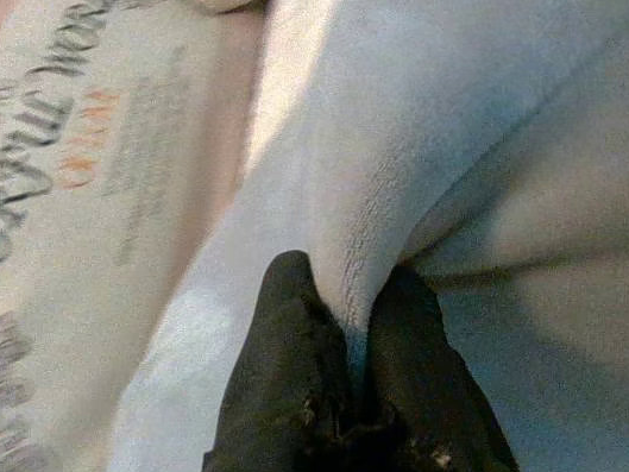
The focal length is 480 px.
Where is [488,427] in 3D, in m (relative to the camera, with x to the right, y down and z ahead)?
(0.022, 0.024, 0.061)

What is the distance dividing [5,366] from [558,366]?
53.0cm

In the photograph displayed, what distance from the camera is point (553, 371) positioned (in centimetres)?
8.8

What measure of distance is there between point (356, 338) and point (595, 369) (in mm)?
48

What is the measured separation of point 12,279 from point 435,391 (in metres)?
0.57

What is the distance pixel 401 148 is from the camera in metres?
0.07

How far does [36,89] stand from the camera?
2.142 feet

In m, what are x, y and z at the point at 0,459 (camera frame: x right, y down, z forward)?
(-0.288, 0.205, 0.437)

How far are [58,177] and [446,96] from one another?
2.027ft

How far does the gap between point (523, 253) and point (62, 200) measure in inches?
23.65

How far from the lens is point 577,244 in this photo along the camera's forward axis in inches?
3.37

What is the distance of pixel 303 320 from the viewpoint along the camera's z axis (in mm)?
67

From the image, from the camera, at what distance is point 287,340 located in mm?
65

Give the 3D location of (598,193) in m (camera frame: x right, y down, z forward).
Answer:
(0.047, -0.007, 0.083)

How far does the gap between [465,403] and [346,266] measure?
0.080 ft

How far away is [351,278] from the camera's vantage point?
72 mm

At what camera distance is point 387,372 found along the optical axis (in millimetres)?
65

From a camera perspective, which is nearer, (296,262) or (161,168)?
(296,262)

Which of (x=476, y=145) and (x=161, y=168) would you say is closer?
(x=476, y=145)

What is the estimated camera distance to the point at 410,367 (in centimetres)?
6.4

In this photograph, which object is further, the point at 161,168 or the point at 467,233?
the point at 161,168
